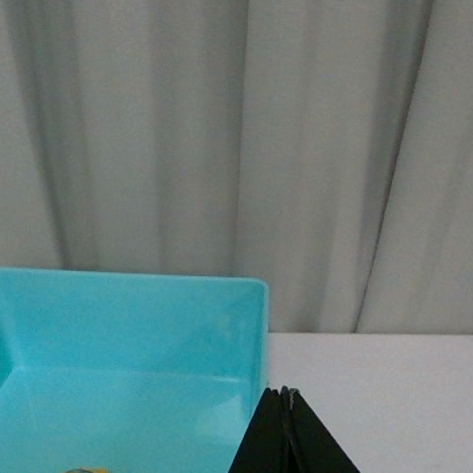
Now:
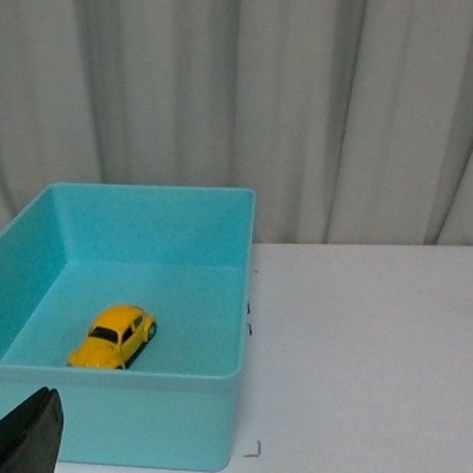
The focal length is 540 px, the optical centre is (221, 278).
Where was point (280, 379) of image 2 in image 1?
hidden
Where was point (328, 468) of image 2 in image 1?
out of view
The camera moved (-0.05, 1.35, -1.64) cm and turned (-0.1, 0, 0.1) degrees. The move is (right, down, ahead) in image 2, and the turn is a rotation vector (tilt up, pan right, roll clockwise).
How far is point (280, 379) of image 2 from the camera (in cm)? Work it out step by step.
Same point in image 1: hidden, so can't triangulate
Depth by eye ~ 48.8 cm
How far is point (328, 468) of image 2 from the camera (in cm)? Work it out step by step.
Same point in image 1: out of view, so can't triangulate
Depth by eye ~ 40.4 cm
